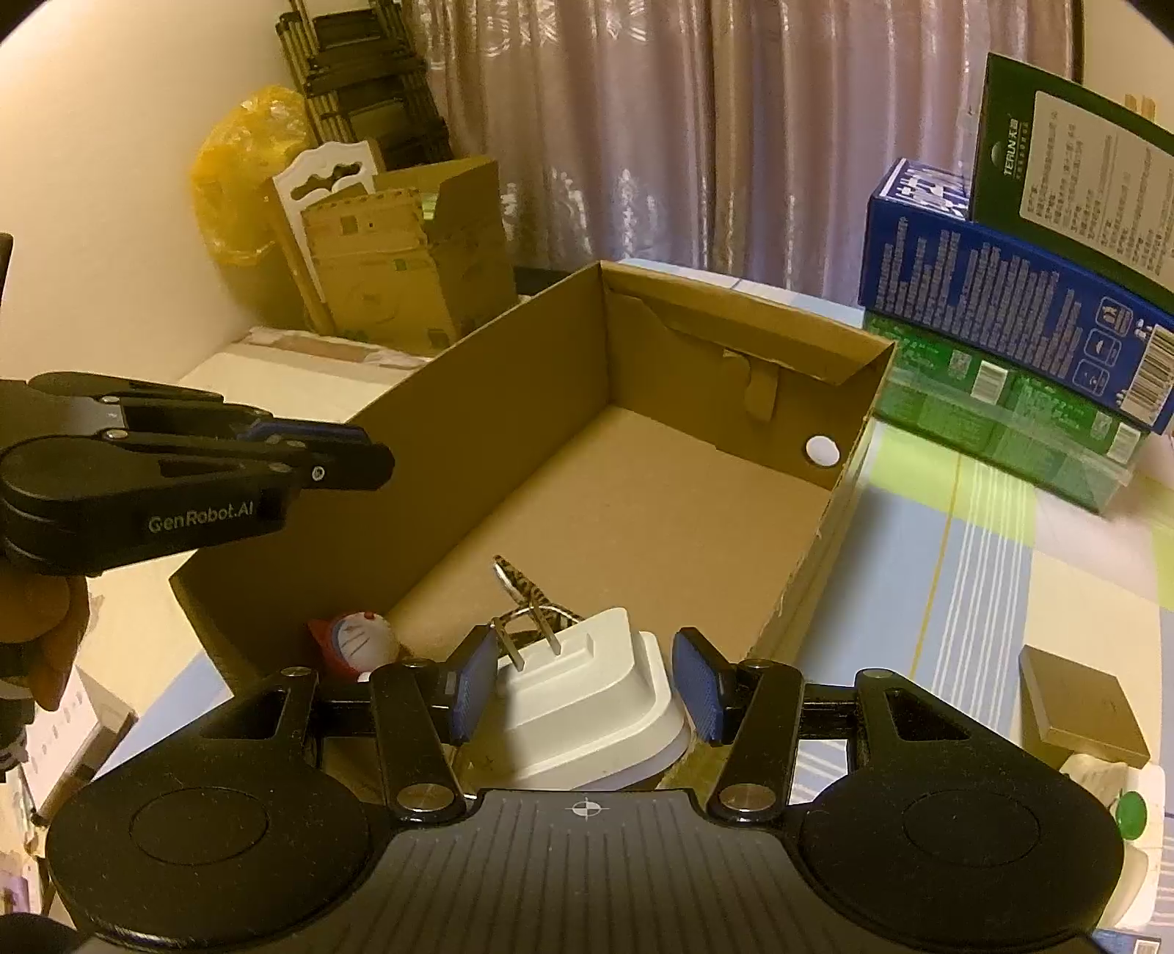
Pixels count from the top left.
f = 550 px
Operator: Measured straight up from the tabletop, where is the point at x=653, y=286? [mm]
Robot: Its height is 117 mm.
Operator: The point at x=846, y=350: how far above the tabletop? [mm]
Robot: It's 115 mm up.
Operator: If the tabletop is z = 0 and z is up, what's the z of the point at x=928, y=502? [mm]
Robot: It's 0 mm up.
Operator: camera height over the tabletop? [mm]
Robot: The camera is at 274 mm.
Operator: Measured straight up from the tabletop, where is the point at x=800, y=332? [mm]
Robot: Its height is 116 mm.
